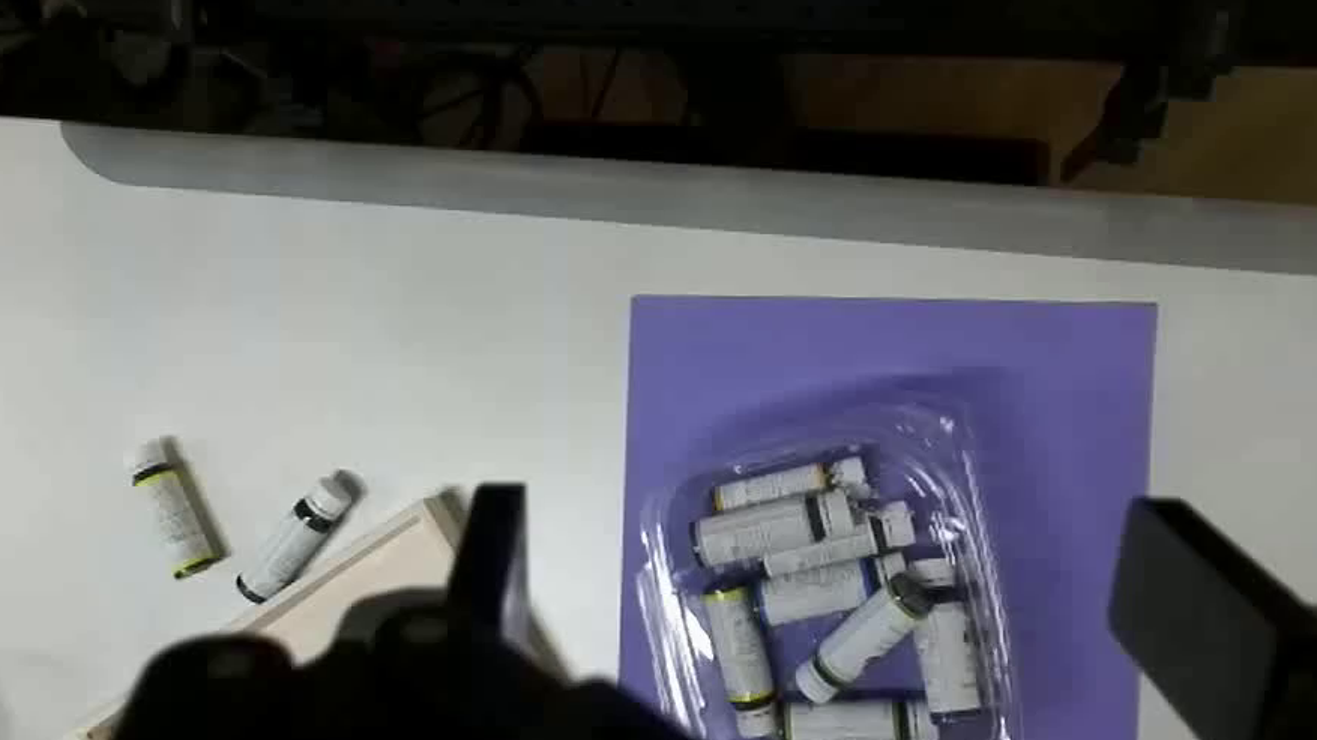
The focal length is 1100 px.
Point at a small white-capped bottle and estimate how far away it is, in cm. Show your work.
Pixel: (805, 479)
Edges: (712, 491), (866, 475)
Apparent span = √((866 - 712)² + (491 - 475)²) = 155 px
Actual span ≈ 7.6 cm
Depth = focal length · actual span / apparent span = 1100 · 7.6 / 155 = 53.9 cm
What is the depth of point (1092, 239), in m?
0.543
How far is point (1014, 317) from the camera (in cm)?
54.8
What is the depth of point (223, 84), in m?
1.364
